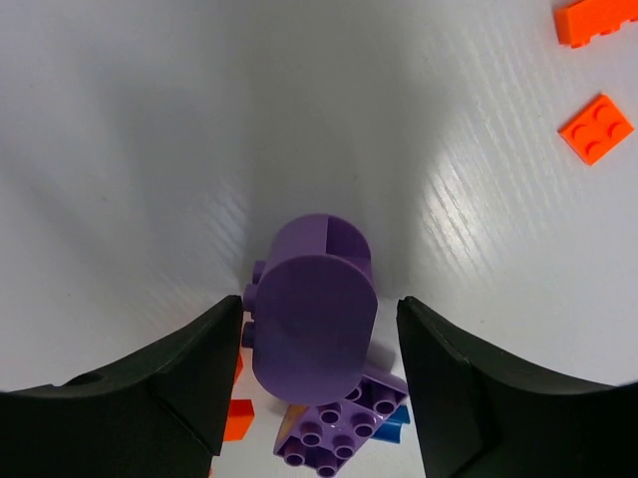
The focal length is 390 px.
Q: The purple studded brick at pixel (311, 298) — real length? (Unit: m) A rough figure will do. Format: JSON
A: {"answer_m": 0.07}
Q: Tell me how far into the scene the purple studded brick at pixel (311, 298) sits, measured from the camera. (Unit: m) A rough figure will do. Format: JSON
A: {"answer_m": 0.12}
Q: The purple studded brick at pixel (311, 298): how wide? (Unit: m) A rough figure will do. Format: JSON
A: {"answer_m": 0.04}
